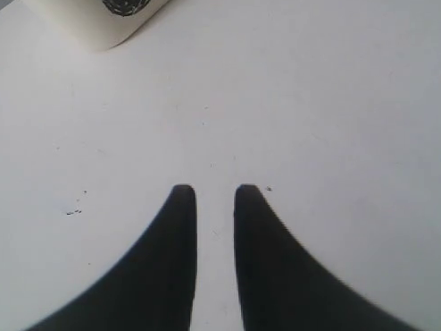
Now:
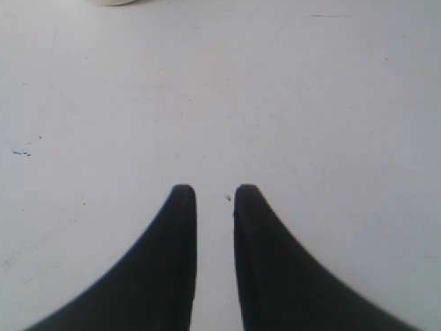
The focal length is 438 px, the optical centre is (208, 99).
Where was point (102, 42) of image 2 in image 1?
[114, 84]
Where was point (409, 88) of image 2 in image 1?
[414, 16]
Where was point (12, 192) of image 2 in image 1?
[74, 250]
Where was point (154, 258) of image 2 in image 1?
on the gripper
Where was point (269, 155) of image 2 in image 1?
[293, 134]
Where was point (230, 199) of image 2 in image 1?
[268, 189]
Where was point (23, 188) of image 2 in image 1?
[82, 243]
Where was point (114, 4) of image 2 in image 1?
[114, 44]
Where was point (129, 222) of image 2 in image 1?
hidden
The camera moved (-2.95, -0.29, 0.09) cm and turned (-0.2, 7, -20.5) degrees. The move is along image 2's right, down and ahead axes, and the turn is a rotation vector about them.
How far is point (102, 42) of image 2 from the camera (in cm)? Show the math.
Match in image 1: (114, 84)
Lens distortion: small
Corrected for the turn = (114, 84) rotated by (0.2, -7, 20.5) degrees = (69, 39)
Parallax in x = 69 - 102 = -33 px
Pixels from centre = 69 - 208 = -139 px
Depth = (focal length * move right - pixels from centre * move ahead) / parallax = (438 * (-2.95) - (-139) * 0.09) / (-33) = (-1292.1 - (-12.51)) / (-33) = -1279.59 / (-33) = 38.8 cm
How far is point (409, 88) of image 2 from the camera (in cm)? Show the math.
Match in image 1: (414, 16)
Lens distortion: small
Corrected for the turn = (414, 16) rotated by (0.2, -7, 20.5) degrees = (368, 83)
Parallax in x = 368 - 409 = -41 px
Pixels from centre = 368 - 208 = 160 px
Depth = (focal length * move right - pixels from centre * move ahead) / parallax = (438 * (-2.95) - 160 * 0.09) / (-41) = (-1292.1 - 14.4) / (-41) = -1306.5 / (-41) = 31.9 cm
